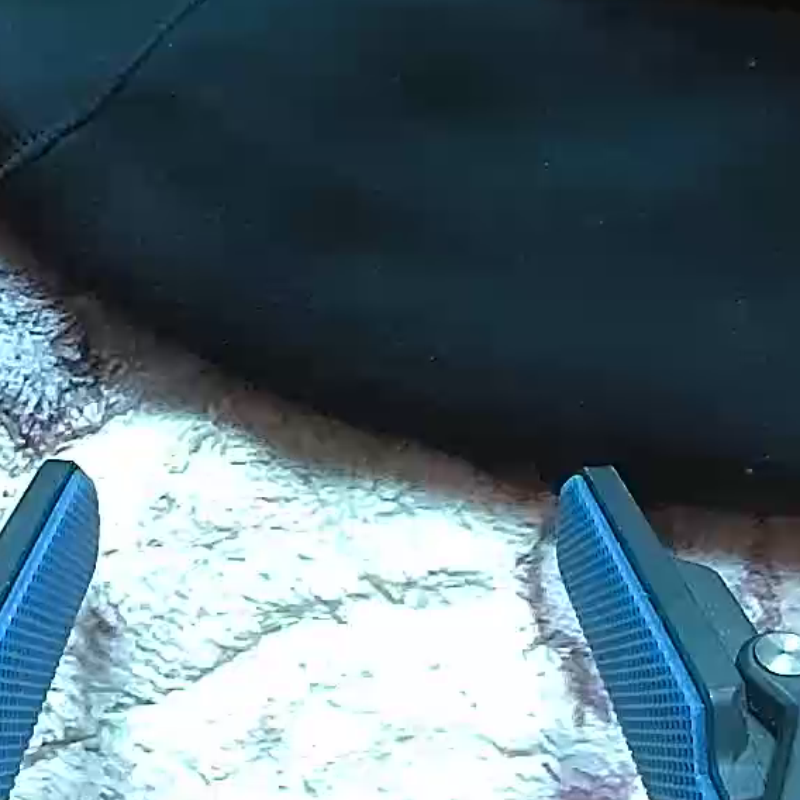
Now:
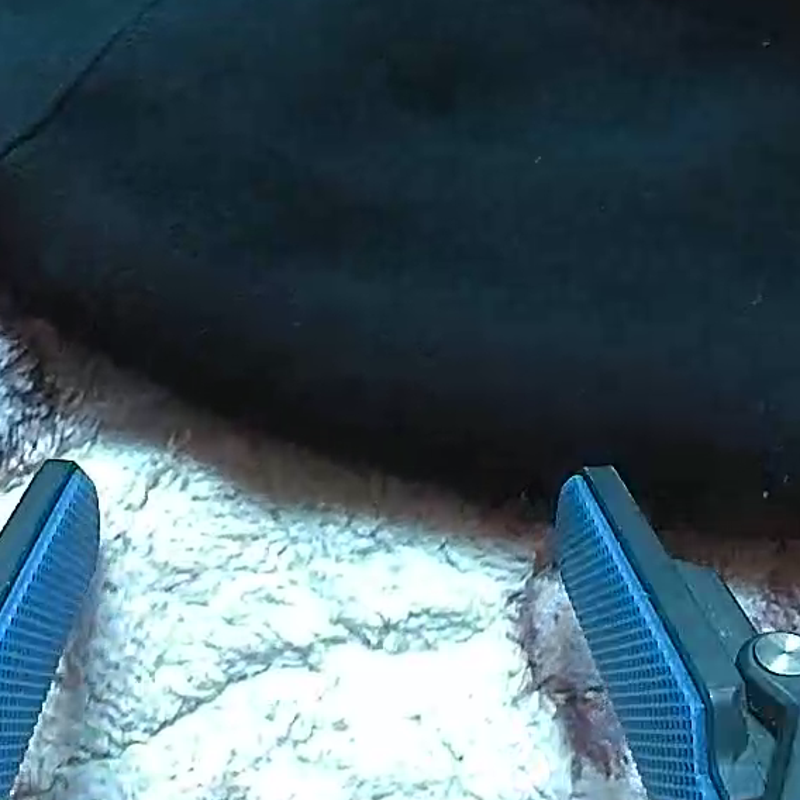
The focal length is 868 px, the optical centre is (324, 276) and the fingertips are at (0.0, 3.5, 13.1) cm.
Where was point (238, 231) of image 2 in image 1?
[267, 230]
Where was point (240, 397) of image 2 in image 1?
[274, 376]
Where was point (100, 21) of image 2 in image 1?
[143, 19]
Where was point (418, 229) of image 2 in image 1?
[433, 235]
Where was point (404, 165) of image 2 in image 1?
[420, 172]
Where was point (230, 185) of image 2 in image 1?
[260, 185]
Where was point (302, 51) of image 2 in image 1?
[327, 57]
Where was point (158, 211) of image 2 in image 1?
[194, 207]
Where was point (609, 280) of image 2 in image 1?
[608, 289]
